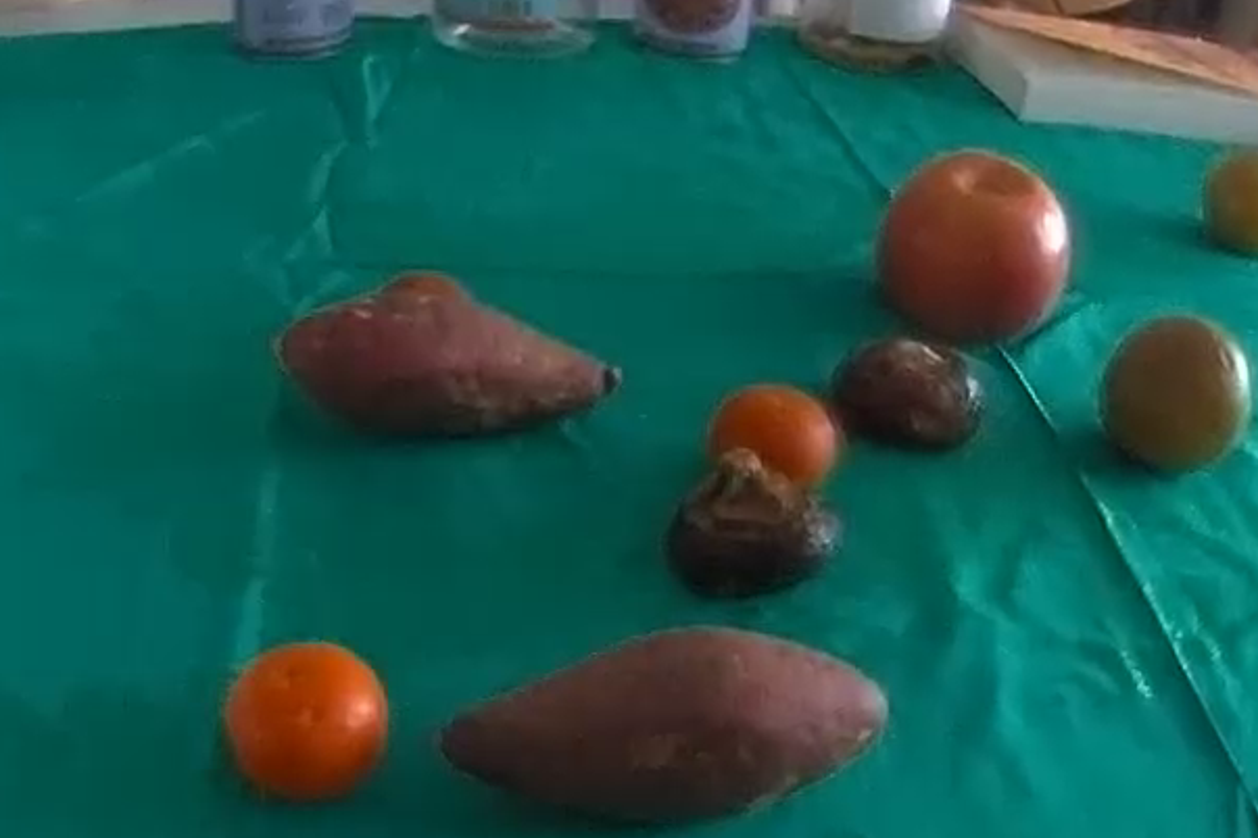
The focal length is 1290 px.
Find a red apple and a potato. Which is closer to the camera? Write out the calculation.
Red apple: pixel (977, 249), depth: about 39.9 cm
Potato: pixel (664, 730), depth: about 24.5 cm
Comparison: 24.5 < 39.9
Closer: potato
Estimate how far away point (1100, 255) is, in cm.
49.5
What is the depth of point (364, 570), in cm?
32.3
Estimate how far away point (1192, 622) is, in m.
0.318
